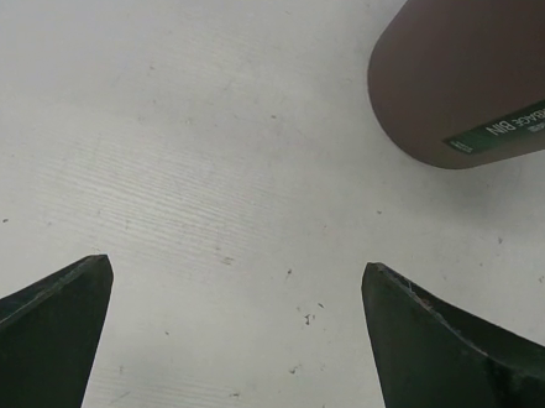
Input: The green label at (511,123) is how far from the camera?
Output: It's 32.3 centimetres away.
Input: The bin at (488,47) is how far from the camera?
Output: It's 29.1 centimetres away.
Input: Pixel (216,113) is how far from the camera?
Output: It's 41.3 centimetres away.
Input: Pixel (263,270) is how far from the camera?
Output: It's 40.2 centimetres away.
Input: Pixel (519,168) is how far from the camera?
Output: It's 47.5 centimetres away.
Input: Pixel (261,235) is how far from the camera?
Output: It's 40.6 centimetres away.
